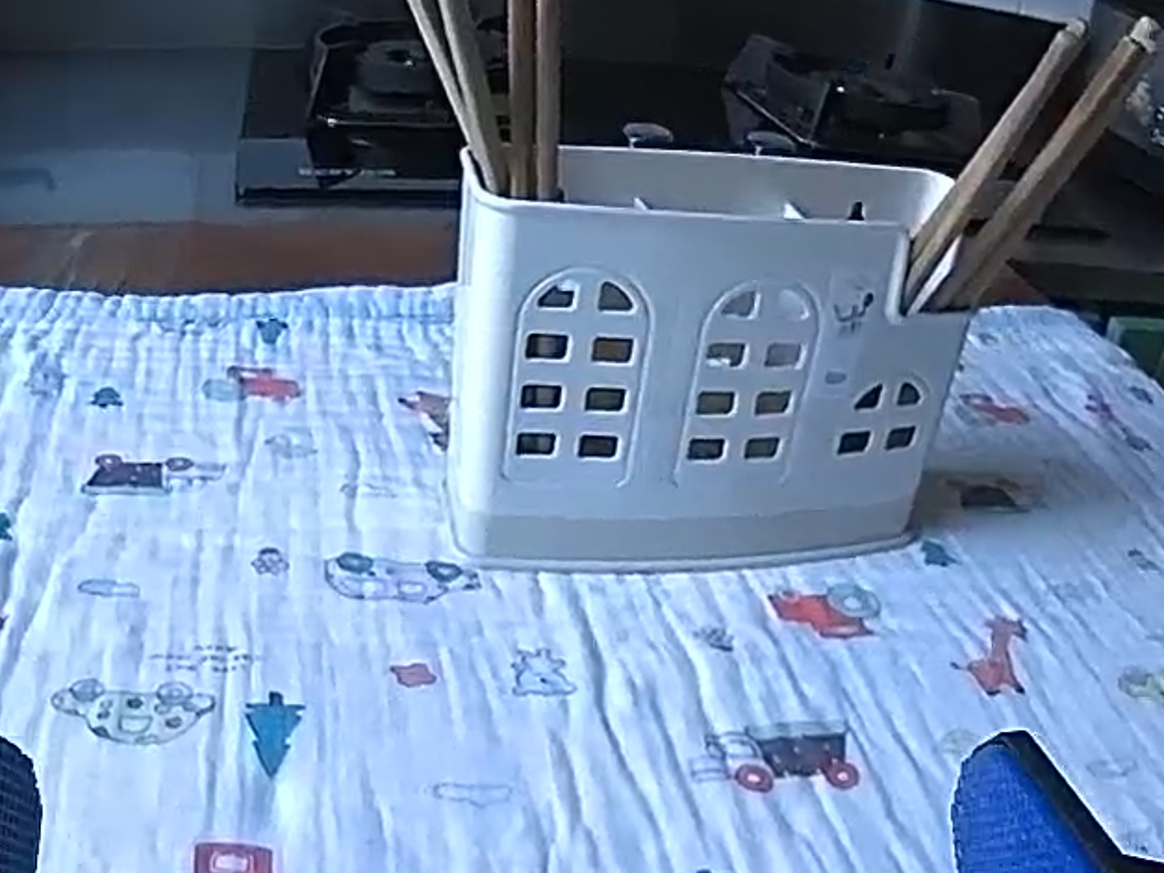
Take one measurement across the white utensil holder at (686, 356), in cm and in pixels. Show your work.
True span: about 15.4 cm
Opposite edges: (701, 564), (720, 155)
Span in pixels = sqrt((720 - 701)^2 + (564 - 155)^2) = 409 px
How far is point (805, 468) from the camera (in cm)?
41.8
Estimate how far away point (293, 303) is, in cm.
59.1
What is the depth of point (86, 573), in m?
0.396
